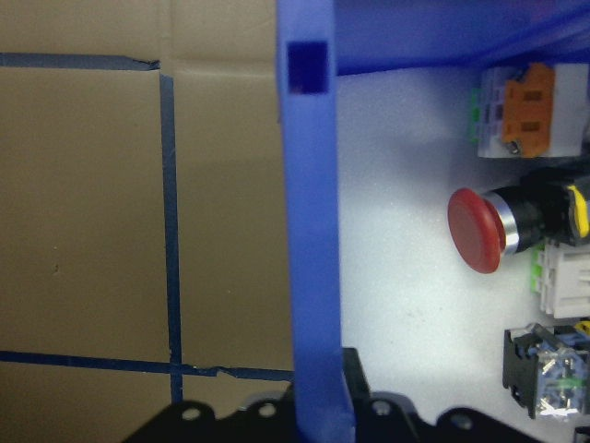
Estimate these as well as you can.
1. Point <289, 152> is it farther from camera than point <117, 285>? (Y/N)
N
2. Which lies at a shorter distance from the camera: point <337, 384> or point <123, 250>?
point <337, 384>
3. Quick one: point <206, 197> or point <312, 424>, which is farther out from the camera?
point <206, 197>
